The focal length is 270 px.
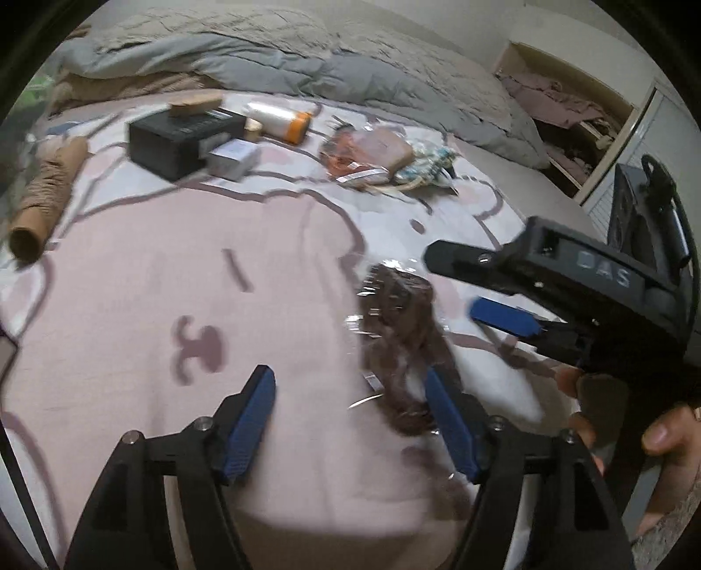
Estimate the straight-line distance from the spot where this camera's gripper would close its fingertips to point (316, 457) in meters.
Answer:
0.045

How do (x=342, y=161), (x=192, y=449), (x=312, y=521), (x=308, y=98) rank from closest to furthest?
(x=192, y=449)
(x=312, y=521)
(x=342, y=161)
(x=308, y=98)

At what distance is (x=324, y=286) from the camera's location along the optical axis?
0.169 m

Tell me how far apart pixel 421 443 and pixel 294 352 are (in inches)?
3.24

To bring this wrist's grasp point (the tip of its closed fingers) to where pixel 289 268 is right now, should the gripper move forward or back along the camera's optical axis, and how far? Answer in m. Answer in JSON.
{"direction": "forward", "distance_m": 0.039}

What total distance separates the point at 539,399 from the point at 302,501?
0.185 metres

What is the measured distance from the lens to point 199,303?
0.134 meters

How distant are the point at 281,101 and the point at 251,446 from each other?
1.463 feet

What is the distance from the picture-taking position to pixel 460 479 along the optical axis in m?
0.114

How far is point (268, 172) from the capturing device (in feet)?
0.772

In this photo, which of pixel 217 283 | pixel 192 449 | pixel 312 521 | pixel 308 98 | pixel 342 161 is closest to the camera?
pixel 192 449

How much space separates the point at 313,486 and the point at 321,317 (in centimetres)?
9.2

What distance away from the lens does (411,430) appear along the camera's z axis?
0.126 meters

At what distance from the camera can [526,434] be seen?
66 millimetres

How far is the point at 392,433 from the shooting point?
123mm

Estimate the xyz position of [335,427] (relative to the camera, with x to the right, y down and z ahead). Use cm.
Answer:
(-0.6, 5.9, 11.8)

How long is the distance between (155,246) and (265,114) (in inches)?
8.93

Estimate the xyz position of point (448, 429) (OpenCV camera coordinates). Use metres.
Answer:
(0.038, 0.048, 0.088)

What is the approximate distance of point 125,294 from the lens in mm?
120

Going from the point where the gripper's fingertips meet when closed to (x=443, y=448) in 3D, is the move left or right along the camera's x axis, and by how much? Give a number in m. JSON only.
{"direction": "right", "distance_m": 0.052}

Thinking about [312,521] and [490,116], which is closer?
[312,521]

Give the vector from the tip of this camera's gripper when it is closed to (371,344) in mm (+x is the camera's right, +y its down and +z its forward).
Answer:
(14, -10, 22)

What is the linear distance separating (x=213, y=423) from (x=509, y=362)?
0.199 m

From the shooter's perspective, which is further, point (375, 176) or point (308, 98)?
point (308, 98)

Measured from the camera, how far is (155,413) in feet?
0.304

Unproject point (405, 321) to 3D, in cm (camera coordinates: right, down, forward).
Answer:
(3.3, 1.1, 15.1)

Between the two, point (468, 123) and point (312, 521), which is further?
point (468, 123)
